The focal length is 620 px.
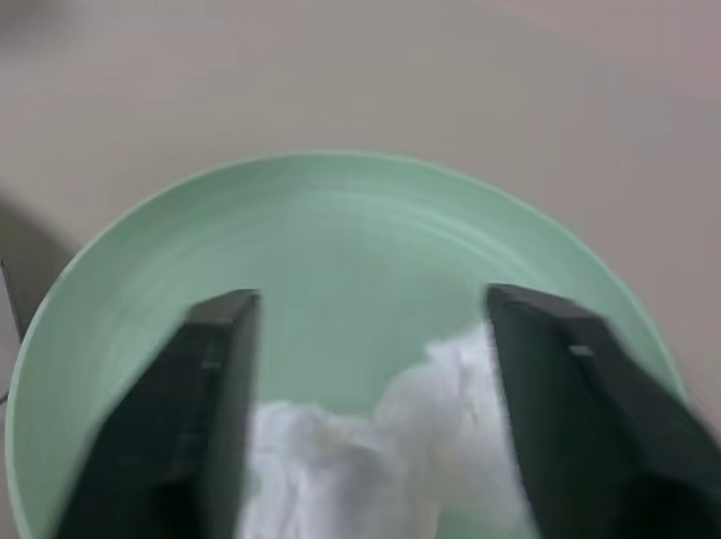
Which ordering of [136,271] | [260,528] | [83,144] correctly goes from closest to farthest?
1. [260,528]
2. [136,271]
3. [83,144]

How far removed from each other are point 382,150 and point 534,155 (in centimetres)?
6.8

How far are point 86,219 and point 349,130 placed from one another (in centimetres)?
11.8

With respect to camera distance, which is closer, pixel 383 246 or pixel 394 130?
pixel 383 246

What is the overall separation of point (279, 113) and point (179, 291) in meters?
0.114

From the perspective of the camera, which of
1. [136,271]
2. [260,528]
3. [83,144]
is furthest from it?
[83,144]

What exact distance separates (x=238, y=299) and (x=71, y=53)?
25.8 centimetres

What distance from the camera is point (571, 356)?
0.078 m

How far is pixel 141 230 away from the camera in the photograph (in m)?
0.191

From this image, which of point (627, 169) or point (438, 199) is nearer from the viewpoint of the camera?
point (438, 199)

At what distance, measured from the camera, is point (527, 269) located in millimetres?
219

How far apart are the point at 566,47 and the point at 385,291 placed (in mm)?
210

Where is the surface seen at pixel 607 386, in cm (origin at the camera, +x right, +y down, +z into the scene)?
(2.9, 1.4, 7.5)

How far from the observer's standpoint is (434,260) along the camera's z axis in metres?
0.222

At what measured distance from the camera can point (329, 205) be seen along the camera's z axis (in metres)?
0.225

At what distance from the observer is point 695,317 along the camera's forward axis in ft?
0.763

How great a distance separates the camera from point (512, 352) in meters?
0.094

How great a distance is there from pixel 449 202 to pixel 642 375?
0.505 ft

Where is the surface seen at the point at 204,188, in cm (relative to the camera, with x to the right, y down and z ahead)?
(-5.4, -2.8, 20.7)

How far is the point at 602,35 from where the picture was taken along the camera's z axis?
0.358m

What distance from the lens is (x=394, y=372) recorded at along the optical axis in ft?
0.653

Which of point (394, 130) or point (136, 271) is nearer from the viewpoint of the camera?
point (136, 271)

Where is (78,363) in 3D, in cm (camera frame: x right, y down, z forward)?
(-8.0, 2.7, 16.9)
